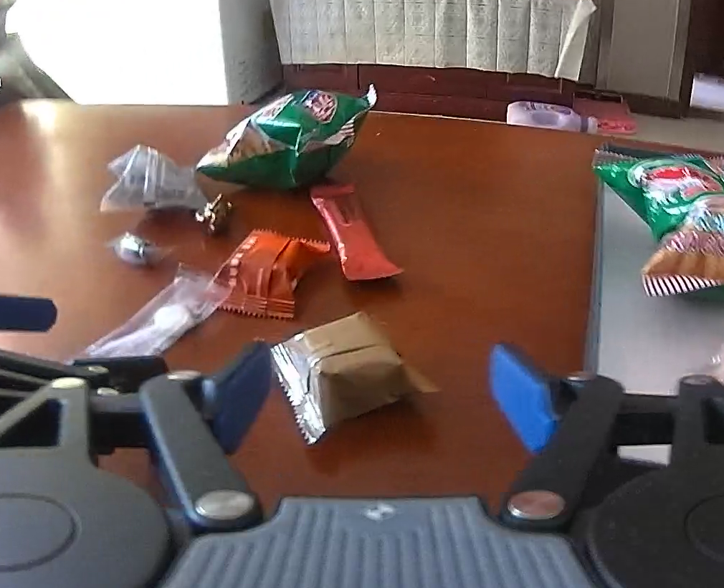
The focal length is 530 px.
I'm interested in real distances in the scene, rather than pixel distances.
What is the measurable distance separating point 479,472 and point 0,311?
0.24 metres

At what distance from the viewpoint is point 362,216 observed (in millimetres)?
372

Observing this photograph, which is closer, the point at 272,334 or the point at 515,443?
the point at 515,443

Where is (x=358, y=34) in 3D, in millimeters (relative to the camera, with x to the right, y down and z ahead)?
(-19, -995, 1875)

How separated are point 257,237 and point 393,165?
17.9 centimetres

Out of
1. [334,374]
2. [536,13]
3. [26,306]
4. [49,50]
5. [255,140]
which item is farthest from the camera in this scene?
[49,50]

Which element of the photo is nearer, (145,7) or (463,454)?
(463,454)

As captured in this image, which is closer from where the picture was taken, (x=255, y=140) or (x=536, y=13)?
(x=255, y=140)

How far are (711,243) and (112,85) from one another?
245.6cm

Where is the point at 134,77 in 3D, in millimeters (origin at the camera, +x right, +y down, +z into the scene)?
(-1011, -914, 2032)

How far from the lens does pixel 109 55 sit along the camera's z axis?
2.00m

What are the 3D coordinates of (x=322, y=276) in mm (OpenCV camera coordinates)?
(-24, -10, 325)

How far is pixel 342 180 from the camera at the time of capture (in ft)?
1.43

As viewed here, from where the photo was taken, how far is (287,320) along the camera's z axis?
29.3 cm

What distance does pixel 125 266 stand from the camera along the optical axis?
0.34m

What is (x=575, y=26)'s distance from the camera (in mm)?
1554

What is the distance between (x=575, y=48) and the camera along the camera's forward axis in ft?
5.28

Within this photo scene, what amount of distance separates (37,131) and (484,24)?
5.204 feet

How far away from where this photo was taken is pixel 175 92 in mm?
2024

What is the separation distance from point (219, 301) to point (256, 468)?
115mm

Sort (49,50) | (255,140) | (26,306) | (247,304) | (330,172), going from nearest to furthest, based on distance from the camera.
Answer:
1. (26,306)
2. (247,304)
3. (255,140)
4. (330,172)
5. (49,50)

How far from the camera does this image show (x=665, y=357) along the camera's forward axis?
0.24 metres

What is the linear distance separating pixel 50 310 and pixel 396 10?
1867 mm
